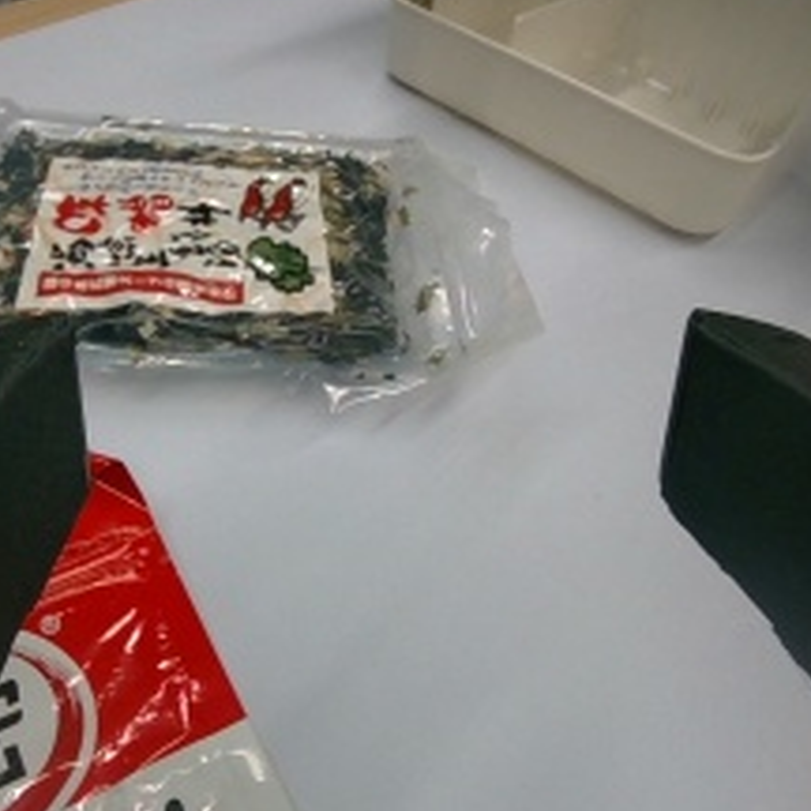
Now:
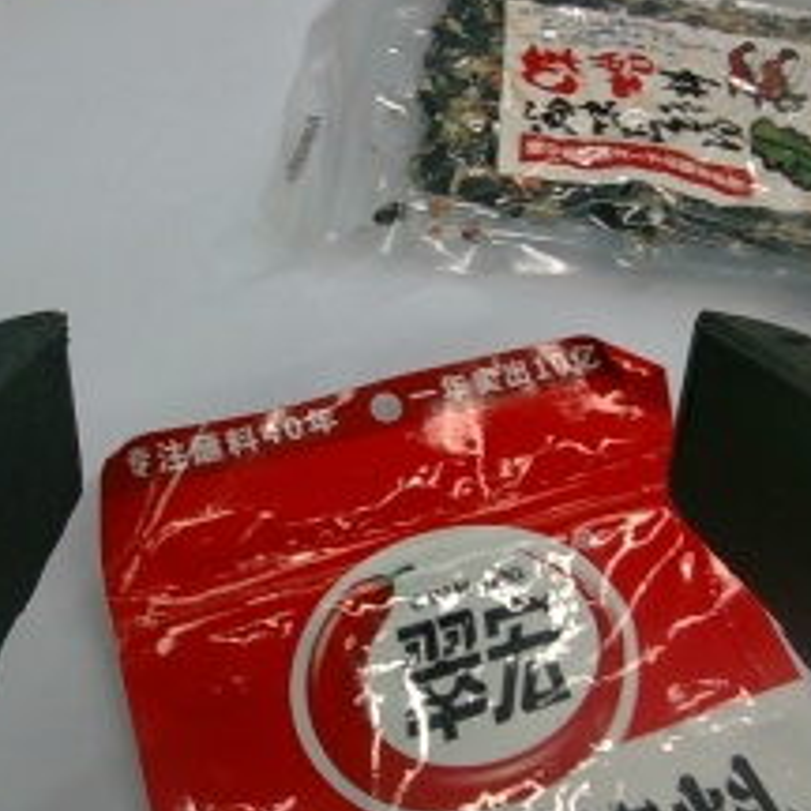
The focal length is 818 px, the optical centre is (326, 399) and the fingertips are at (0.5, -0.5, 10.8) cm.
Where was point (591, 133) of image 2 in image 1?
[107, 265]
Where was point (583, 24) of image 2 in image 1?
[120, 173]
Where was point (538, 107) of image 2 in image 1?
[62, 247]
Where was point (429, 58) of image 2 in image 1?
out of view
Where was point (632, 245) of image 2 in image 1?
[125, 358]
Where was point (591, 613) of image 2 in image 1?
[52, 692]
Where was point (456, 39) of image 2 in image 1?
out of view
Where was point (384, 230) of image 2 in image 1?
out of view
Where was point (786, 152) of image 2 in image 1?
[277, 263]
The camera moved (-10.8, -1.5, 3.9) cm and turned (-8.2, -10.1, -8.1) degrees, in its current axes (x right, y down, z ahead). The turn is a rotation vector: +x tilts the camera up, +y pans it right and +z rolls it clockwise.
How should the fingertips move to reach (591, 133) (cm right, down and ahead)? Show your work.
In image 1: (107, 265)
Lens distortion: small
Without the rotation = (107, 265) rotated by (8.2, 10.1, 8.1) degrees = (280, 127)
Parallax in x = 280 − 591 = -311 px
Pixels from centre = 280 − 326 = -46 px
Depth = (focal length × move right − pixels from centre × move ahead) / parallax = (818 × (-10.8) − (-46) × 3.9) / (-311) = (-8834.4 − (-179.4)) / (-311) = -8655 / (-311) = 27.8 cm
Right of the camera = (x − centre x) × depth / focal length = (591 − 326) × 27.8 / 818 = 9.0 cm
Down from the camera = (y − centre y) × depth / focal length = (133 − 399) × 27.8 / 818 = -9.0 cm
From the fingertips = (right, down, depth) − fingertips = (9.0, -9.0, 27.8) − (0.5, -0.5, 10.8) = (8.5, -8.5, 17.0) cm
Between the fingers? no
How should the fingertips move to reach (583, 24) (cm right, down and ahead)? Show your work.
In image 1: (120, 173)
Lens distortion: small
Without the rotation = (120, 173) rotated by (8.2, 10.1, 8.1) degrees = (304, 31)
Parallax in x = 304 − 583 = -279 px
Pixels from centre = 304 − 326 = -22 px
Depth = (focal length × move right − pixels from centre × move ahead) / parallax = (818 × (-10.8) − (-22) × 3.9) / (-279) = (-8834.4 − (-85.8)) / (-279) = -8748.6 / (-279) = 31.4 cm
Right of the camera ≈ 9.9 cm
Down from the camera ≈ -14.5 cm
From the fingertips = (right, down, depth) − fingertips = (9.9, -14.5, 31.4) − (0.5, -0.5, 10.8) = (9.4, -14.0, 20.6) cm
Between the fingers? no
